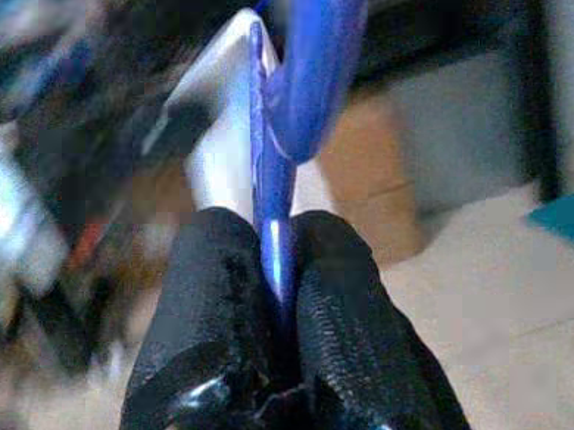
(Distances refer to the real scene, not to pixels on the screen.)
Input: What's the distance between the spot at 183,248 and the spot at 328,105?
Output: 2.8cm
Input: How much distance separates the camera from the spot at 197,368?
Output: 6.0cm
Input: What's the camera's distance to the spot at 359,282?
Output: 7.5cm
